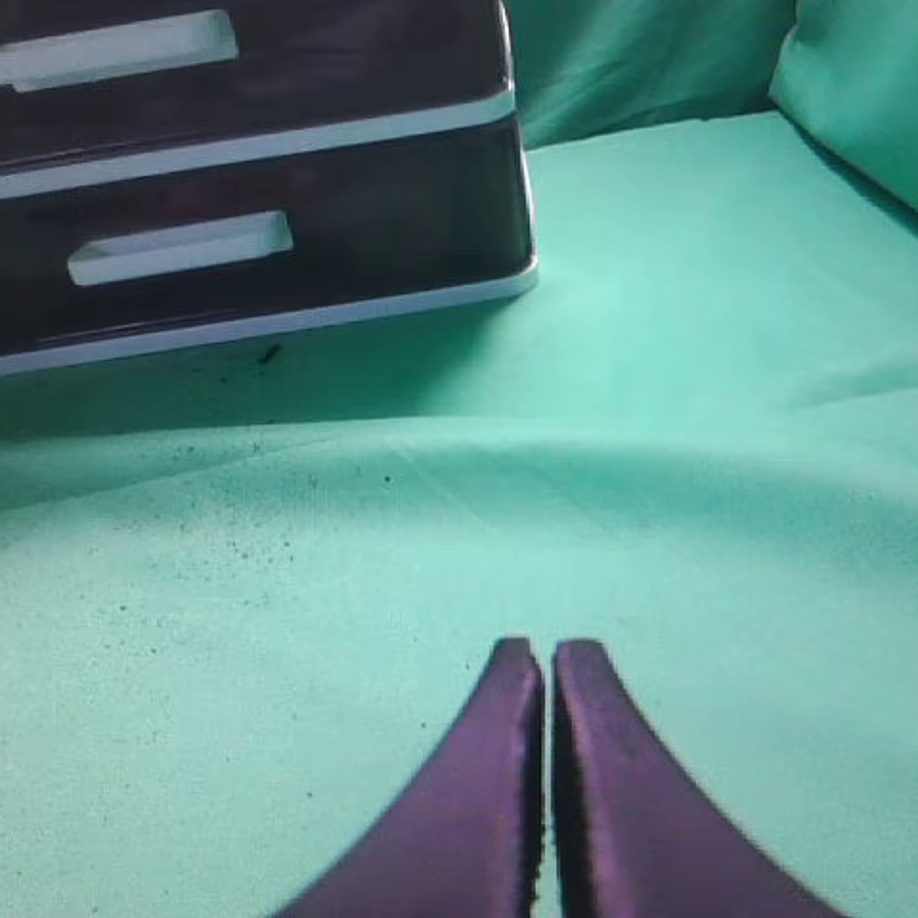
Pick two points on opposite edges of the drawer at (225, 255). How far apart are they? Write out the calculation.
True size ≈ 8.8 cm
Edge pixels: (212, 171), (238, 335)
Size in pixels = √((238 - 212)² + (335 - 171)²) = 166 px
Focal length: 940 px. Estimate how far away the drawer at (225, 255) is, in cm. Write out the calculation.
Depth = focal length × true size / size in pixels = 940 × 8.8 / 166 = 49.8 cm
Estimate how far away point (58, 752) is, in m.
0.304
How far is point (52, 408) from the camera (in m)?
0.475
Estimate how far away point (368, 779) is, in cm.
28.1
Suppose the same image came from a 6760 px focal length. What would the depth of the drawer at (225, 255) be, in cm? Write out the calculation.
Depth = focal length × true size / size in pixels = 6760 × 8.8 / 166 = 358.4 cm
